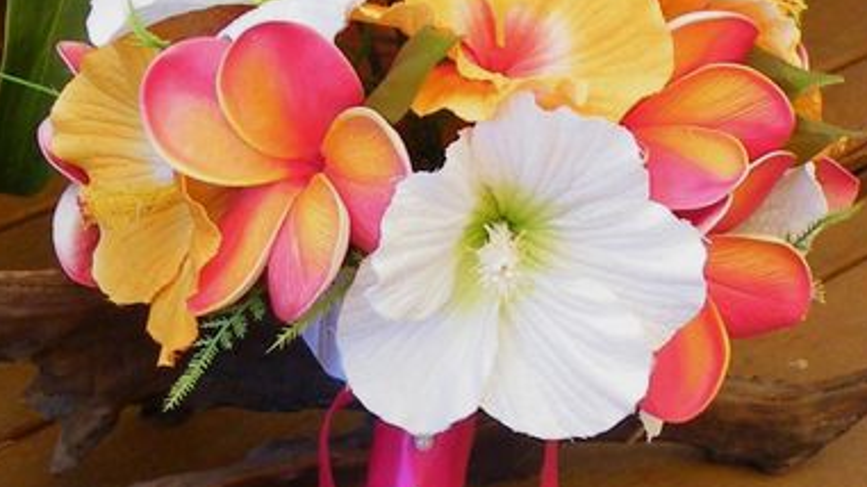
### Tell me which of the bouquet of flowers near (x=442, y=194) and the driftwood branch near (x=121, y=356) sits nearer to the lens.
the bouquet of flowers

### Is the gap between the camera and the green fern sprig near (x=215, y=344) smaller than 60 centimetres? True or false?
false

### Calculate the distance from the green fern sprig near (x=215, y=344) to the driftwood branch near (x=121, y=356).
11.5 centimetres

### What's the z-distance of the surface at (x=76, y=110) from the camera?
93.4 centimetres

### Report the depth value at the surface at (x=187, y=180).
91.9 centimetres

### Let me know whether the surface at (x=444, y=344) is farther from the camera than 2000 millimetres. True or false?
false

